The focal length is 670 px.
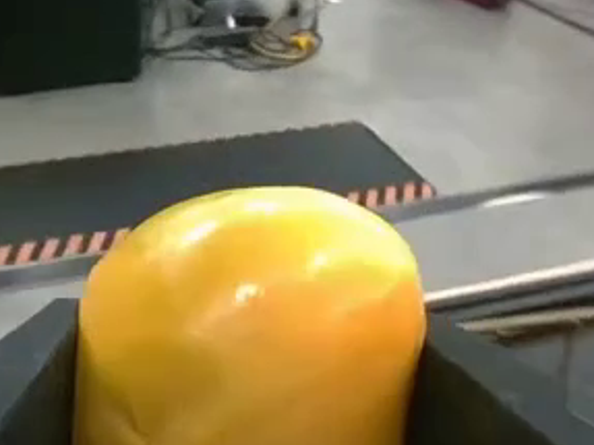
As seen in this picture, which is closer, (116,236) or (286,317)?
(286,317)

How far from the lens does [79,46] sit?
7.510 ft

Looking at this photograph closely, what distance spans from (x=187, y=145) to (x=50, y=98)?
58.7cm

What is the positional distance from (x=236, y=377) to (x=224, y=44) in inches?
112.40

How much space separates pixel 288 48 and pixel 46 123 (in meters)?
1.109

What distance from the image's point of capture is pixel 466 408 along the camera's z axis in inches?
3.29

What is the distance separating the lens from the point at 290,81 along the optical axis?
8.507 feet

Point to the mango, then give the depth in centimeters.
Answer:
(251, 361), 7.9 centimeters

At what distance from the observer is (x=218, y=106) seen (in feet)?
7.812

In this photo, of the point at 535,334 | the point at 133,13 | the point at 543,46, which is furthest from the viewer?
the point at 543,46

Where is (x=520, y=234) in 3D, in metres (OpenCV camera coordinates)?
(0.585, 0.032, 1.946)

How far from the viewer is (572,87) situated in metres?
2.767

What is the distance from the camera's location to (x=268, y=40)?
111.61 inches

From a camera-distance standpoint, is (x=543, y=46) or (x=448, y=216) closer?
(x=448, y=216)

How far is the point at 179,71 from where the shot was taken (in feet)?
8.440

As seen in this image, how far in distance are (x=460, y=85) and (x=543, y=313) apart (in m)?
2.392

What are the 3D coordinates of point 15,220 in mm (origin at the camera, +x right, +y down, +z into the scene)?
(-763, -5, 1719)

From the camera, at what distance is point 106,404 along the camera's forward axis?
3.19 inches
